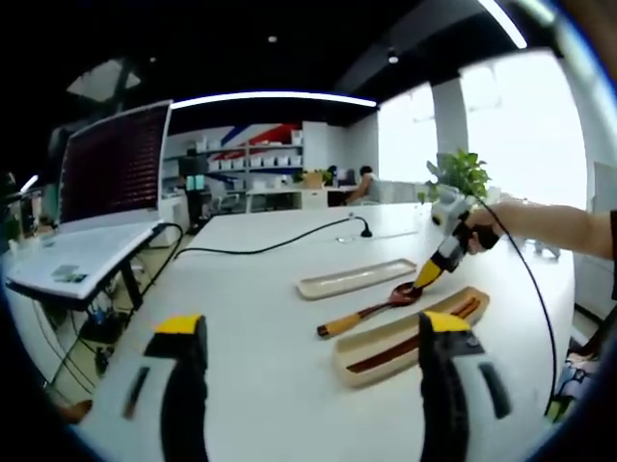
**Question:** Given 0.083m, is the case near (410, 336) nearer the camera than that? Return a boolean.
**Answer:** False

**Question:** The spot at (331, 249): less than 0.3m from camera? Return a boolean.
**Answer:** False

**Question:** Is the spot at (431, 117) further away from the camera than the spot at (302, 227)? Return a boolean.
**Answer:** True

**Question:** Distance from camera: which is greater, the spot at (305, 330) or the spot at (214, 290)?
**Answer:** The spot at (214, 290) sits farther back.

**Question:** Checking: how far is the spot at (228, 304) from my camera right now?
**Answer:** 0.268m or so.

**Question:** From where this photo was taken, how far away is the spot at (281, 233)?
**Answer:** About 0.656m from the camera.

